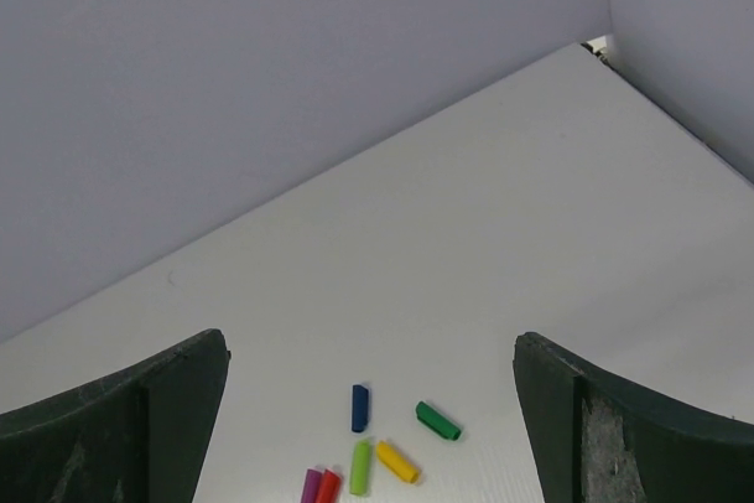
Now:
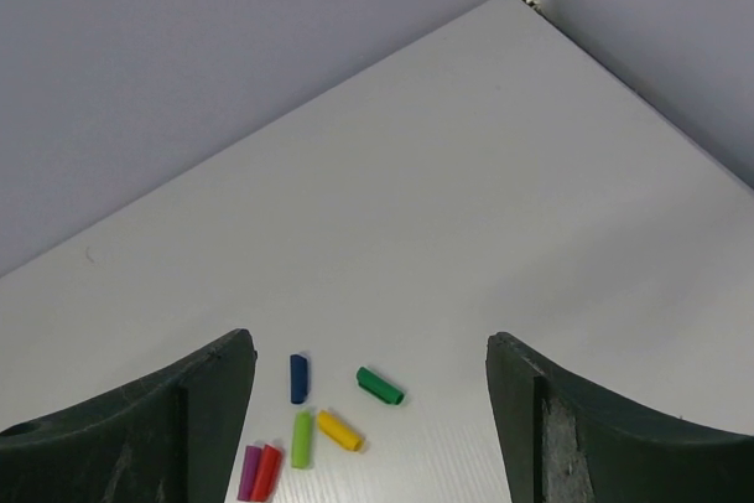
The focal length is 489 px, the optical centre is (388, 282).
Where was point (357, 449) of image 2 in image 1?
[413, 481]
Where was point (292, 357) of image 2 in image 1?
[355, 387]
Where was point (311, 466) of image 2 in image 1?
[368, 494]
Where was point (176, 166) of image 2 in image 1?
[253, 201]
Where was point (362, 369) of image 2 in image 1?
[421, 404]
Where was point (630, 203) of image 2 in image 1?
[696, 254]
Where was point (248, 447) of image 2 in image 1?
[309, 471]
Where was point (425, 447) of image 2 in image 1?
[480, 485]
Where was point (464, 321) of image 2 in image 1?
hidden
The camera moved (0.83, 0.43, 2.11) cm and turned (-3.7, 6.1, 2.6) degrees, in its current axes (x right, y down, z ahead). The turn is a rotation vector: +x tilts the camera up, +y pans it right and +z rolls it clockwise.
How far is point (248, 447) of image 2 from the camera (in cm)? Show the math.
Match in image 1: (309, 471)
Lens distortion: small
Without the rotation = (309, 471) rotated by (3.7, -6.1, -2.6) degrees = (265, 444)
Parallax in x = 265 - 248 = 17 px
Pixels from centre = 265 - 388 = -123 px
Depth = (focal length × move right - pixels from centre × move ahead) / parallax = (489 × 0.83 - (-123) × 2.11) / 17 = (405.87 - (-259.53)) / 17 = 665.4 / 17 = 39.1 cm
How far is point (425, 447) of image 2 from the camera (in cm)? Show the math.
Match in image 1: (480, 485)
Lens distortion: small
Without the rotation = (480, 485) rotated by (3.7, -6.1, -2.6) degrees = (433, 443)
Parallax in x = 433 - 425 = 8 px, too small to triangulate
Estimated depth ≈ 34.4 cm
